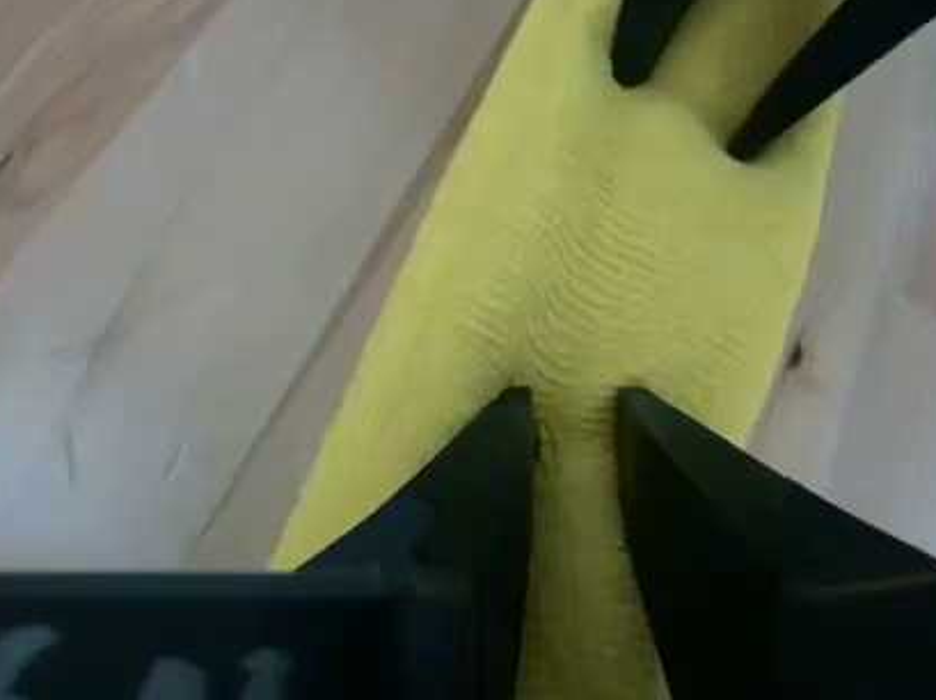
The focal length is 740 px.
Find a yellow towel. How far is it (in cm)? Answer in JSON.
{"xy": [605, 275], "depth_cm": 10.2}
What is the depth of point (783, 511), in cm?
6.7
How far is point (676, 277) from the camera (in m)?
0.103
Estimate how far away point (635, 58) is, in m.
0.111
